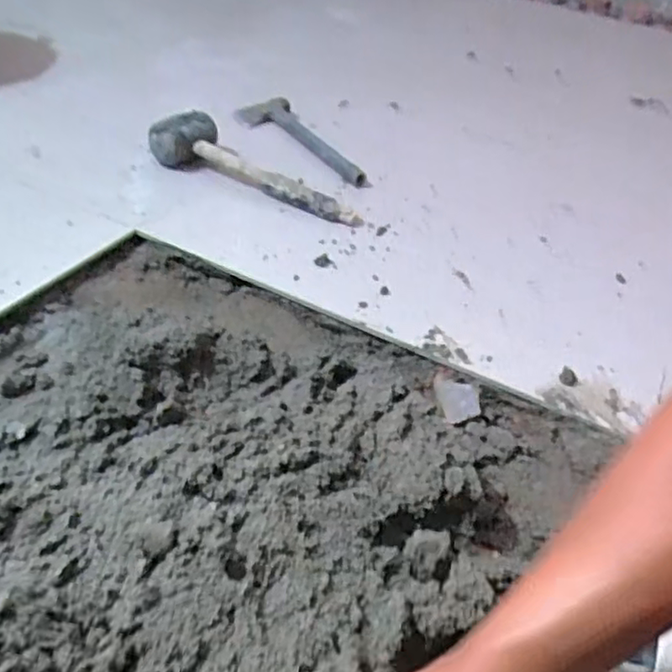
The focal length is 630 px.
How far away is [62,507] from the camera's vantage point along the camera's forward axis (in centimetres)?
47.7

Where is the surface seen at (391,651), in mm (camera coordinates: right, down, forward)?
(35, 203, 402)

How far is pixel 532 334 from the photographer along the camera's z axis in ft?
2.253

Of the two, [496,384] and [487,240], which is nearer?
[496,384]

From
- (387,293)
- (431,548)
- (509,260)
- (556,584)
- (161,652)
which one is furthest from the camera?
(509,260)

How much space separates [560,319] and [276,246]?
1.111ft

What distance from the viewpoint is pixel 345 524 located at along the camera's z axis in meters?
0.454

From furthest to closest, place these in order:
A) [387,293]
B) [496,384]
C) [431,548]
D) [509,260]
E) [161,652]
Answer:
[509,260] > [387,293] > [496,384] > [431,548] > [161,652]

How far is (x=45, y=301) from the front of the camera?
65.9cm

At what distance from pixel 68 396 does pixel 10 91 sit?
747mm

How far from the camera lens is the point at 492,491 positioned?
0.549m

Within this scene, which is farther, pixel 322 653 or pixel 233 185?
pixel 233 185

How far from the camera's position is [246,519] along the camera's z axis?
45.6cm

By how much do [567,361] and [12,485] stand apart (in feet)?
1.738

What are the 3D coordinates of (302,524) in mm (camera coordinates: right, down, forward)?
(-24, 134, 447)

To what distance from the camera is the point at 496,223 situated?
876 millimetres

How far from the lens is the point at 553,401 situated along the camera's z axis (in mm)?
612

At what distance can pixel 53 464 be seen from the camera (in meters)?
0.515

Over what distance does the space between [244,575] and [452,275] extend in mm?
457

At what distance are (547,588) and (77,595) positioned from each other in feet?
0.974

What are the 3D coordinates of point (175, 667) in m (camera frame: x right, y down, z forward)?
(-0.096, 0.200, 0.374)

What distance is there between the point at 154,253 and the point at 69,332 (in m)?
0.169
